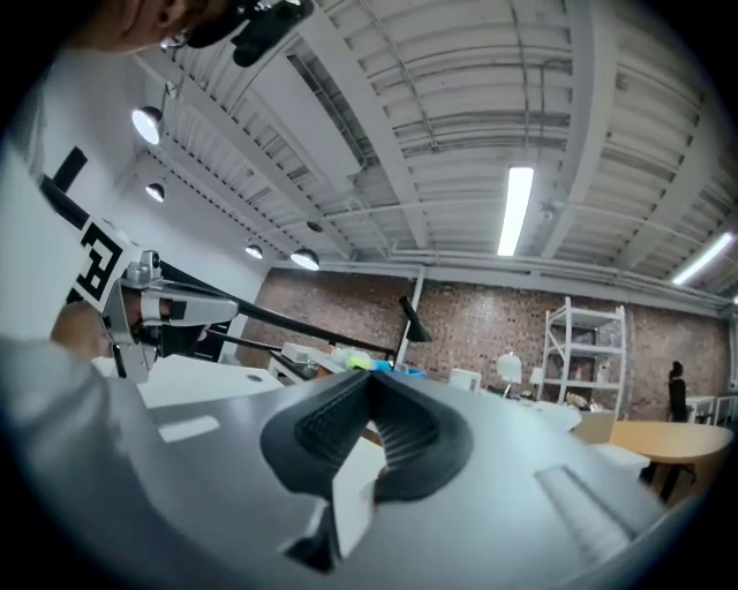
Query: Which has the larger distance to the camera, the surface at (355, 235) or the surface at (290, 281)?
Result: The surface at (290, 281).
Query: Please estimate how far the surface at (233, 216) lies from the surface at (447, 222).
Result: 5.91 meters.
Query: distance camera the surface at (447, 222)
Result: 2.45 meters.
